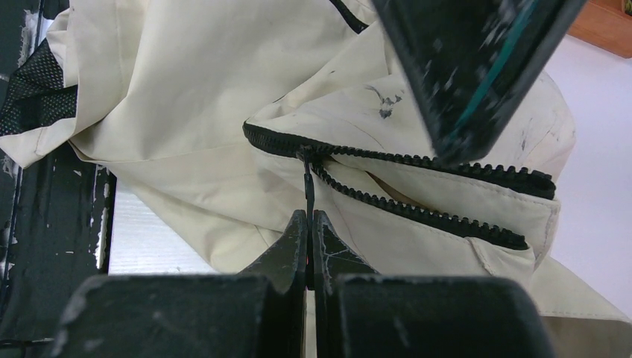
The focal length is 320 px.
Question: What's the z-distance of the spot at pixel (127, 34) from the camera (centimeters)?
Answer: Approx. 21.9 centimeters

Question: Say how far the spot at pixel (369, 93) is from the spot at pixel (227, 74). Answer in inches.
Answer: Approx. 4.3 inches

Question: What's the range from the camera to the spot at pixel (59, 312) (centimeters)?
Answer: Approx. 24.0 centimeters

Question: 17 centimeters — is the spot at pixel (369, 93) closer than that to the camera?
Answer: No

